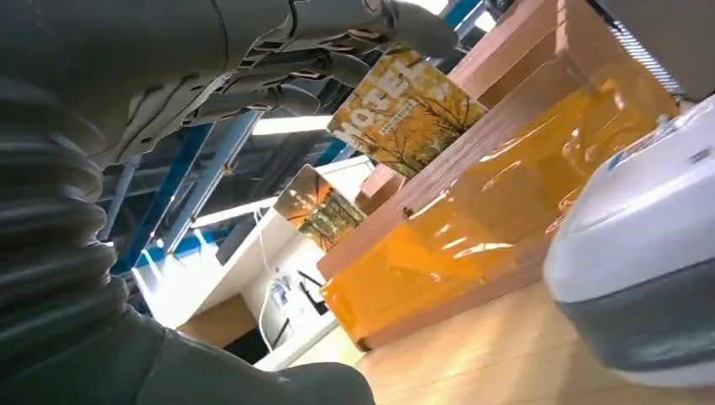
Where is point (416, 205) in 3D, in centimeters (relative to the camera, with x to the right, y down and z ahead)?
(2.6, 0.1, 17.8)

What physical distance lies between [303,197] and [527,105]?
5.25 inches

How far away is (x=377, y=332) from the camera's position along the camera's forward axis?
224 millimetres

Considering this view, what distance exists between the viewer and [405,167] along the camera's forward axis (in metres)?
0.174

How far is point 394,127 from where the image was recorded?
0.527 ft

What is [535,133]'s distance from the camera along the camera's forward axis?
135 mm

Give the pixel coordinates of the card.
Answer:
[405, 109]

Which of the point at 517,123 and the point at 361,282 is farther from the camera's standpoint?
the point at 361,282

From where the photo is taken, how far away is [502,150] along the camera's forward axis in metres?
0.144

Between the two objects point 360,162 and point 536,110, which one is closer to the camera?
point 536,110

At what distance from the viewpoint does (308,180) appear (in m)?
0.210

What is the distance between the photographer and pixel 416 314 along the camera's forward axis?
19.8 cm

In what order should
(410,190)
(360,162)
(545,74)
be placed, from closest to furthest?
(545,74) → (410,190) → (360,162)

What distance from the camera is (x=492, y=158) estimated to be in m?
0.147

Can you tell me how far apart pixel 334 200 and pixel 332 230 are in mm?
22

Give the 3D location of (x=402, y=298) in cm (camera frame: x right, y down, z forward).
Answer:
(2.2, 5.2, 20.1)

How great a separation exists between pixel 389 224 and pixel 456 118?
0.215 feet

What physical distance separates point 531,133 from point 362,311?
0.146 meters
